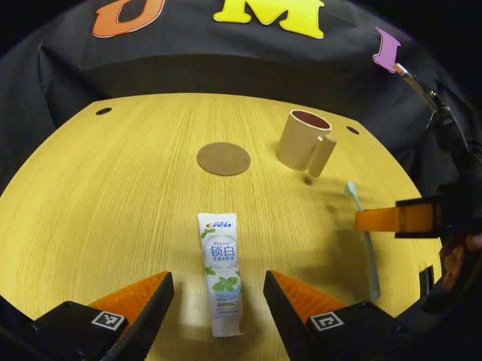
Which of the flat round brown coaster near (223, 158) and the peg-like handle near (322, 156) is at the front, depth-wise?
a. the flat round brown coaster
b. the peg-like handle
b.
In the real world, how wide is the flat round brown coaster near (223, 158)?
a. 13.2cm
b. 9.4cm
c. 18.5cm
b.
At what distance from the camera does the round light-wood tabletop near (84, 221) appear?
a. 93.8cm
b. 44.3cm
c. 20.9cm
c.
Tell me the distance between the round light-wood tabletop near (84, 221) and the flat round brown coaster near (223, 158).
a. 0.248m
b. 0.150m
a.
